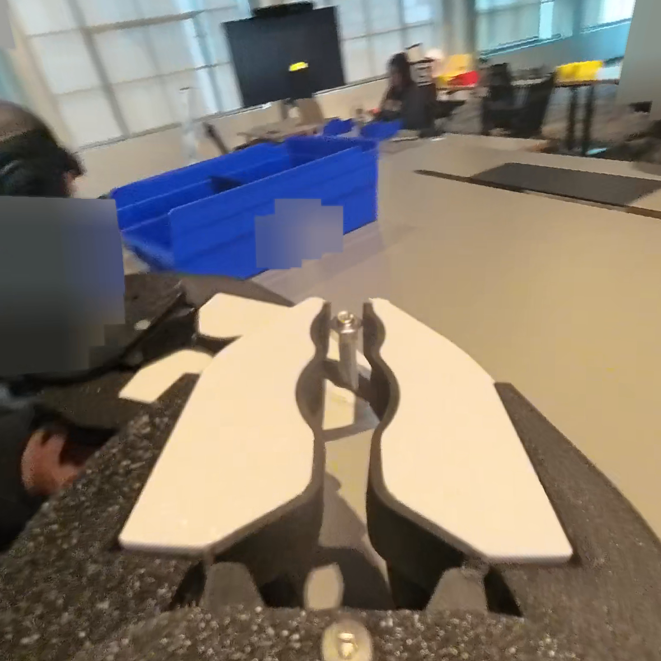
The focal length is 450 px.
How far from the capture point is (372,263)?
19.39 inches

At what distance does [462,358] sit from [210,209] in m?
0.40

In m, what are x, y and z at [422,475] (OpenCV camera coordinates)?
(0.015, 0.023, 0.072)

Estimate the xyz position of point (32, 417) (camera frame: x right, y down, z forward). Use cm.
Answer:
(-15.4, 4.6, 24.0)

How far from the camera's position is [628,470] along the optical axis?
8.76 inches

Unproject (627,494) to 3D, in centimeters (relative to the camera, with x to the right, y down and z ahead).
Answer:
(14.4, 8.0, 21.3)

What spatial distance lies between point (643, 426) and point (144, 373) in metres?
0.26

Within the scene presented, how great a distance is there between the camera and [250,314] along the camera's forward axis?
0.19m

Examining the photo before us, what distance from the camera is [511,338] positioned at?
333mm

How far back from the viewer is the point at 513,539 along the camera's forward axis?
0.204ft

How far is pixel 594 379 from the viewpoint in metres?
0.28

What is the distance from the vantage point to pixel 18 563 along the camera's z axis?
61 mm

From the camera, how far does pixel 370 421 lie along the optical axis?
0.501 ft

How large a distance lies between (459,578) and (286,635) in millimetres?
23

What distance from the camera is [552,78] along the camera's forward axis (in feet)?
9.55
